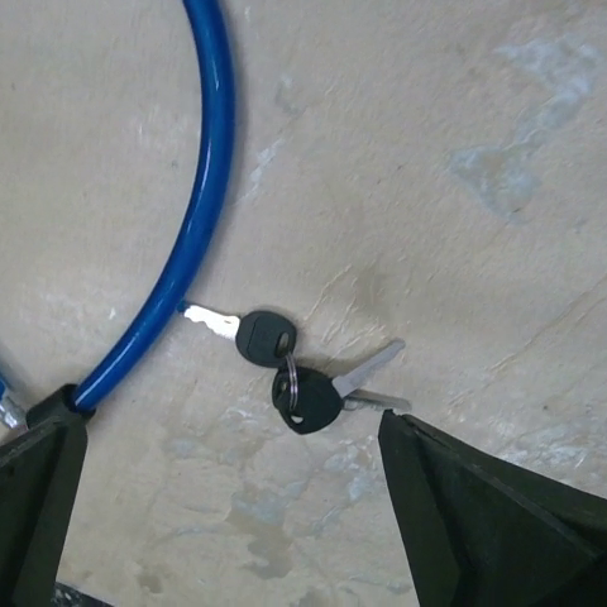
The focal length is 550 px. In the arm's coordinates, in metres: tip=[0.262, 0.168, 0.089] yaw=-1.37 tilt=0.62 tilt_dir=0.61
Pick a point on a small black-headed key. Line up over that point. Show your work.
Small black-headed key: pixel (325, 391)
Spot straight below the gripper: (283, 369)
Offset right in the picture ≈ 0.017 m
Offset up in the picture ≈ -0.007 m
Picture right, in the arm's axes = (cos(yaw), sin(yaw)) = (cos(-1.37), sin(-1.37)) = (0.199, -0.980)
Picture up, in the arm's axes = (-sin(yaw), cos(yaw)) = (0.980, 0.199)
Move = offset right × picture right + offset up × picture up = 0.017 × (0.199, -0.980) + (-0.007) × (0.980, 0.199) = (-0.003, -0.018) m
New position = tip + move = (0.262, 0.168) + (-0.003, -0.018) = (0.259, 0.150) m
Length of the move = √((-0.003)² + (-0.018)²) = 0.018 m
Lined up already (within 0.02 m)? 0.018 < 0.02, so yes
